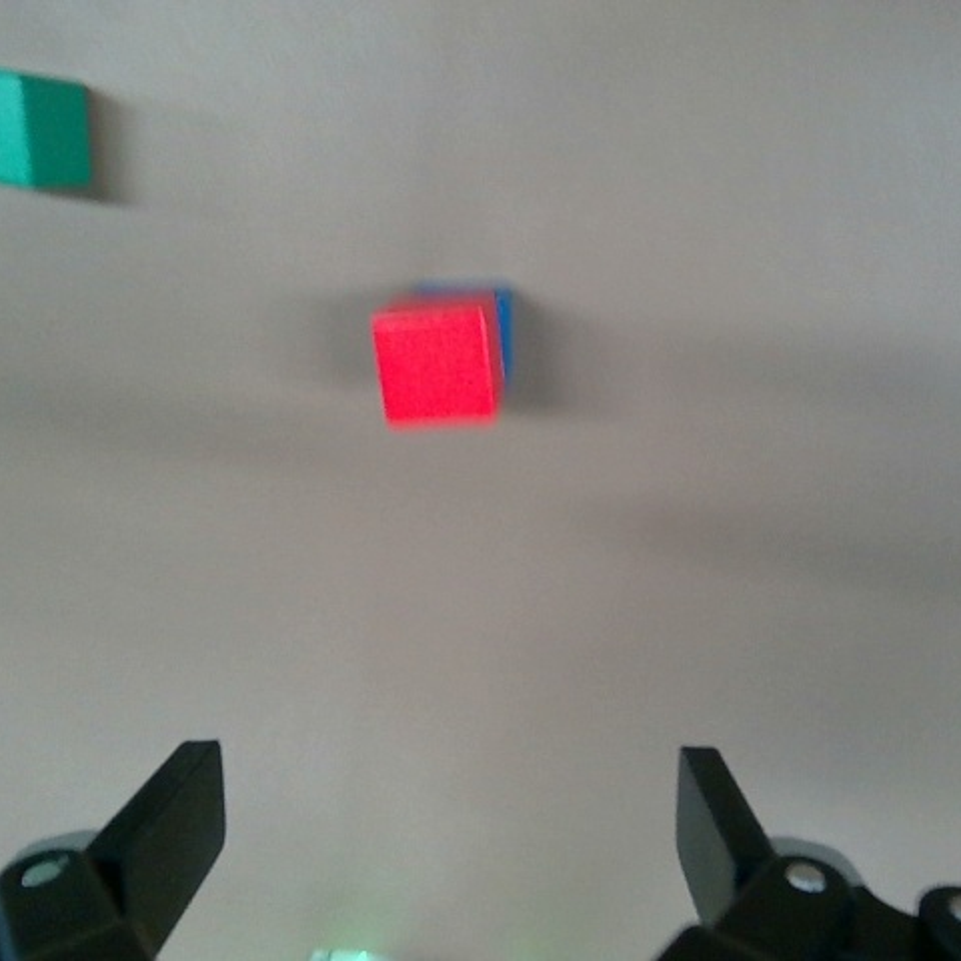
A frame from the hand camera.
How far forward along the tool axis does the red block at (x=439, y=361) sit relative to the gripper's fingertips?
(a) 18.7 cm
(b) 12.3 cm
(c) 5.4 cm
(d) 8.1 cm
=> (a)
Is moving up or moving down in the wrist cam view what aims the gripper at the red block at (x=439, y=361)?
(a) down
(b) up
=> (b)
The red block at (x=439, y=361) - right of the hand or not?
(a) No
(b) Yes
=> (a)
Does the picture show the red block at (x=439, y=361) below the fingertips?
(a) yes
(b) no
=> (b)
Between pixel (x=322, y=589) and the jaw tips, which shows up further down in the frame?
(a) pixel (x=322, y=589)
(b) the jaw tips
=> (b)
